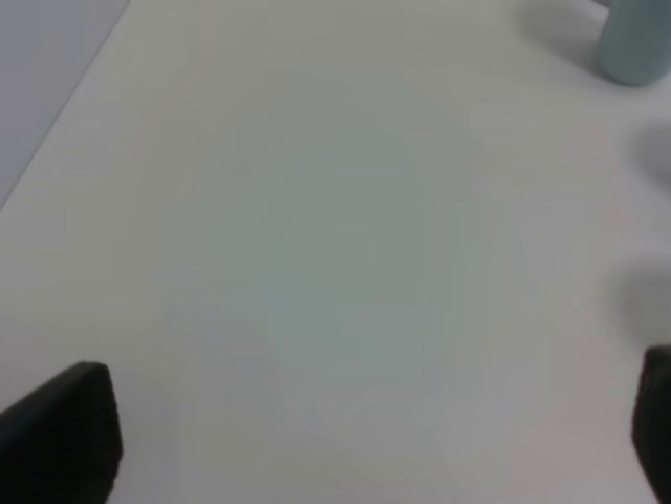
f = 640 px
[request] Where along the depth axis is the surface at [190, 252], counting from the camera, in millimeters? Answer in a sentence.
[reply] The camera sees the surface at [190, 252] at a depth of 397mm.
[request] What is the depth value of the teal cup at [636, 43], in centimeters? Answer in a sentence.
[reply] The estimated depth of the teal cup at [636, 43] from the camera is 48.1cm.
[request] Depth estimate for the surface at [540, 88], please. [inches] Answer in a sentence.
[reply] Measured from the camera, the surface at [540, 88] is 20.2in away.
